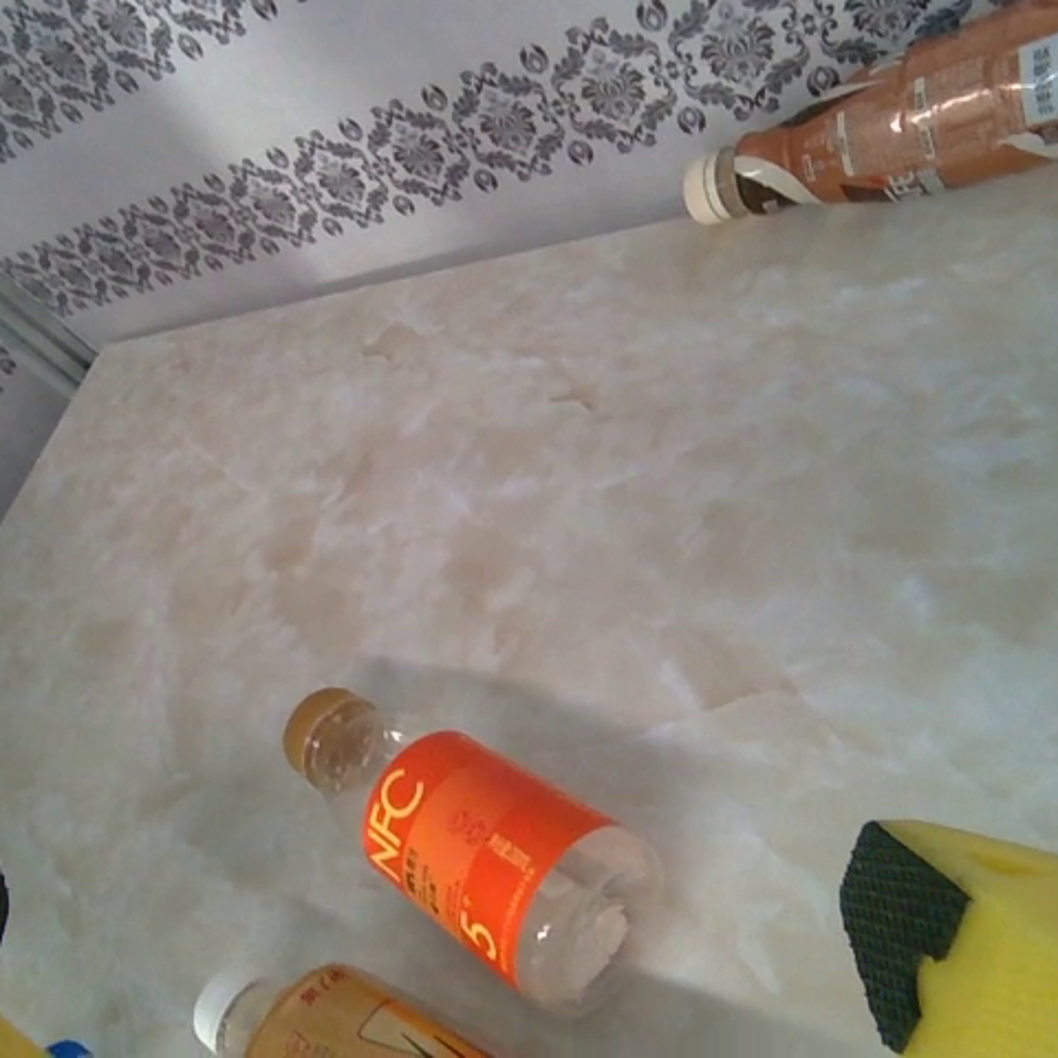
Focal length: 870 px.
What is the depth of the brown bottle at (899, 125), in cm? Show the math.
True size ≈ 5.2 cm
Endpoints: (882, 67), (919, 194)
Size in pixels = √((919 − 882)² + (194 − 67)²) = 132 px
Depth = focal length × true size ÷ size in pixels = 870 × 5.2 ÷ 132 = 34.3 cm
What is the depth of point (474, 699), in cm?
36.6
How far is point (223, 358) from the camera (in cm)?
64.3
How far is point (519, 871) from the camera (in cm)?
24.9
